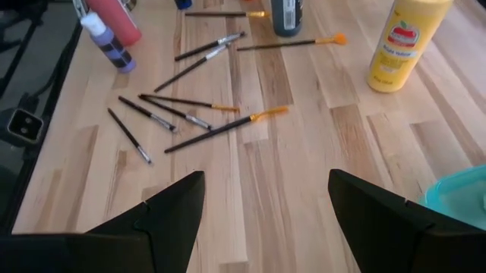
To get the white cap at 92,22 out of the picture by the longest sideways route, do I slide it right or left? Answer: Right.
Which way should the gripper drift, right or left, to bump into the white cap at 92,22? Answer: Left.
